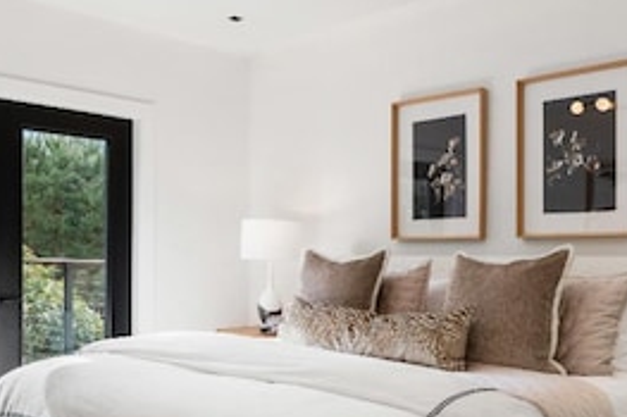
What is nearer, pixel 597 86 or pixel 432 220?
pixel 597 86

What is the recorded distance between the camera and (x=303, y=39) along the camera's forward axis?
5140mm

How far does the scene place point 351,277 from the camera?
3754 mm

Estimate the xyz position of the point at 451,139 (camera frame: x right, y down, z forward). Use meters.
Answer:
(0.79, -0.39, 4.22)

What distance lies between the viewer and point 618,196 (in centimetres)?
354

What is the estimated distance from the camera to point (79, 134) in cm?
465

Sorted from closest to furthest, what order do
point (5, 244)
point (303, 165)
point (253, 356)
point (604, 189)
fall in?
point (253, 356), point (604, 189), point (5, 244), point (303, 165)

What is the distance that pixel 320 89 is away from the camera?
5.02 meters

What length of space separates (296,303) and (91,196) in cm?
182

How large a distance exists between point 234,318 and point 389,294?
195 cm

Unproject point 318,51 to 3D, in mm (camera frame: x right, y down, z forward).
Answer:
(36, -1046, 5061)

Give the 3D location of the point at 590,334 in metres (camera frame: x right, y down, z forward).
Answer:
(1.16, 0.53, 3.06)

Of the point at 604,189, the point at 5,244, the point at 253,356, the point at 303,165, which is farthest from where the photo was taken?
the point at 303,165

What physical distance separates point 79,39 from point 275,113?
1.39 m

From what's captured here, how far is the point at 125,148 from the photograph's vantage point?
16.0 ft

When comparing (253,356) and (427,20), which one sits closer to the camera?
(253,356)

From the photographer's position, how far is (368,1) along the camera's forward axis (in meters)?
4.39

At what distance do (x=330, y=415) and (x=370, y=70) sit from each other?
3.14 meters

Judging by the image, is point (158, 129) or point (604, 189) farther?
point (158, 129)

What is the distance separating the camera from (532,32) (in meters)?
3.92

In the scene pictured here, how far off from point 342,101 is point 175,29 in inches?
46.6

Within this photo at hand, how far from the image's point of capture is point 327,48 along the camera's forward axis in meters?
4.99

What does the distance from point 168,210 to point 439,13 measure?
2.16 m
